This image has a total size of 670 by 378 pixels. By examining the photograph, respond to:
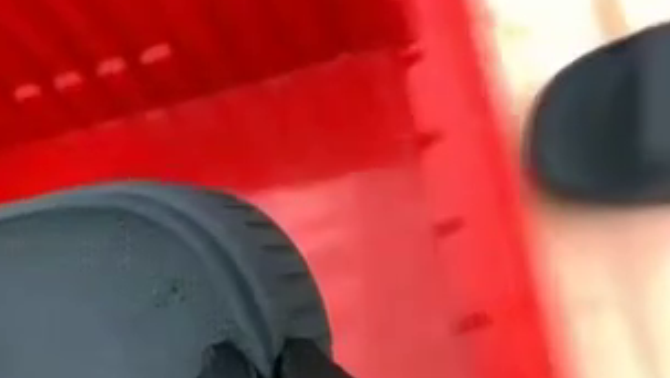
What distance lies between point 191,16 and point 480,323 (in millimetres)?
280

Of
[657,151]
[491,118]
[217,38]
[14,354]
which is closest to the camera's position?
[14,354]

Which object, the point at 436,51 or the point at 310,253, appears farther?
the point at 310,253

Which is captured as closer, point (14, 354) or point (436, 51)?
point (14, 354)

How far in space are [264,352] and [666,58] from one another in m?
0.35

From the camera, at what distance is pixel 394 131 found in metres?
0.46

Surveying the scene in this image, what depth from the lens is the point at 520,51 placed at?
1.534 ft

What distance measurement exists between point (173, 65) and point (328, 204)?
0.442 ft

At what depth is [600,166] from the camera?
402 mm

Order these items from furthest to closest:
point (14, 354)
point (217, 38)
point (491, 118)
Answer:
point (217, 38) → point (491, 118) → point (14, 354)

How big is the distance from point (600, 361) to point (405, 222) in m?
0.13

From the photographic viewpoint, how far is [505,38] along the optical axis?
473 mm

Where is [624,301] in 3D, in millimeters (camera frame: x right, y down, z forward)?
(149, 60, 402)

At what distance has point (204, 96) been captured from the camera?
1.647 feet

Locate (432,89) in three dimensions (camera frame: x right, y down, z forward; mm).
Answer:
(31, -32, 251)

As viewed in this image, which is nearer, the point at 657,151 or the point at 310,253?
the point at 657,151

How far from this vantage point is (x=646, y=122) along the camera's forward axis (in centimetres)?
38.9

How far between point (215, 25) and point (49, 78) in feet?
0.38

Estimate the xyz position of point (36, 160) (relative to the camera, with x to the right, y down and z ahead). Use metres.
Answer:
(-0.225, -0.023, 0.516)

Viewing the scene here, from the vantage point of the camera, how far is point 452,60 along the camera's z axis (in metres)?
0.25

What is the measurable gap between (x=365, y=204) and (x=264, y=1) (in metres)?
0.14

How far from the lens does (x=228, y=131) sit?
1.612ft

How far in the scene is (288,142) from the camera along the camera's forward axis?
1.568 feet
